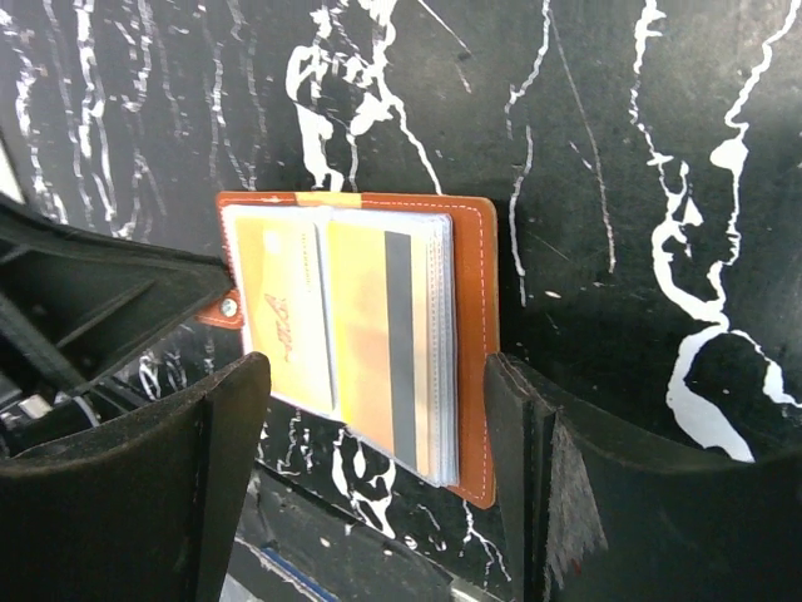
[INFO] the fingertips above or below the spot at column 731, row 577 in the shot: above
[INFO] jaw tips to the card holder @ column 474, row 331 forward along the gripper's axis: 1.2 centimetres
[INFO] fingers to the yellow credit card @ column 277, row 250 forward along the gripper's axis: 6.8 centimetres
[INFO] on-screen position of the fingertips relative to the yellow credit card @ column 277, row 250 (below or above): below
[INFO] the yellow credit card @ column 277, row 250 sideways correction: 4.3 centimetres to the left
